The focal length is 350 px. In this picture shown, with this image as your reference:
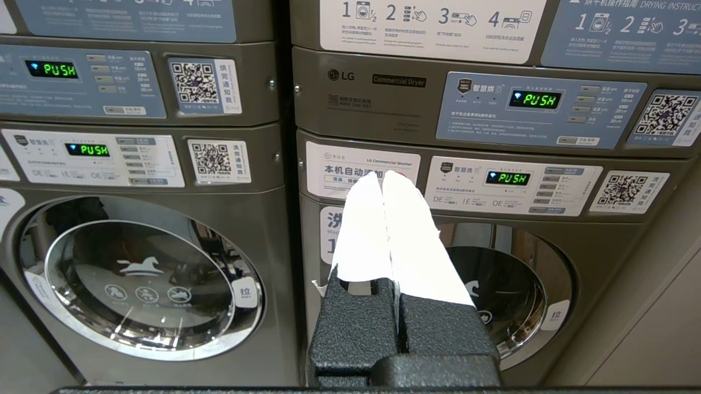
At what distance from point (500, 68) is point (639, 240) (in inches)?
19.97

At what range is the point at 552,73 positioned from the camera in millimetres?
496

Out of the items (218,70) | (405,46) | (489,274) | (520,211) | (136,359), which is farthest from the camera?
(136,359)

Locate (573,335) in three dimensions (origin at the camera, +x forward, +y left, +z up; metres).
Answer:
(0.906, -0.562, -0.345)

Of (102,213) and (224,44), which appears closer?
(224,44)

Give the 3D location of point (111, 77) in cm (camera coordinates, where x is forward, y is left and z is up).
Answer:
(54.0, 36.6, 18.4)

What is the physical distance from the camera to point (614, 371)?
91.4cm

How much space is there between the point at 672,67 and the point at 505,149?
0.778 ft

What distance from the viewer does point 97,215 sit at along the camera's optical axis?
2.338ft

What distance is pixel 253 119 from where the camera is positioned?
23.54 inches

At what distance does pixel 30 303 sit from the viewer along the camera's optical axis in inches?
34.37

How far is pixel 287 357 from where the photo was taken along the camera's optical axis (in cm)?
103.0

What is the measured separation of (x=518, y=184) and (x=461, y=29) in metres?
0.28

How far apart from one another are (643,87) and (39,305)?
1.31m

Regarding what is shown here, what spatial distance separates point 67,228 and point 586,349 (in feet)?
4.13

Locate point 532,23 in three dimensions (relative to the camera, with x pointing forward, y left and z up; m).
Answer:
(0.459, -0.231, 0.227)

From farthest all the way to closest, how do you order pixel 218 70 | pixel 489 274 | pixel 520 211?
1. pixel 489 274
2. pixel 520 211
3. pixel 218 70

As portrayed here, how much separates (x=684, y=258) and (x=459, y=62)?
61.8cm

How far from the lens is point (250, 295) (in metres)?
0.85

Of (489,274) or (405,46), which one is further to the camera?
(489,274)

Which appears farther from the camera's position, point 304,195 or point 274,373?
point 274,373

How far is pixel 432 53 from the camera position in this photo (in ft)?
1.61

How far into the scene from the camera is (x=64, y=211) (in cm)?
70.5
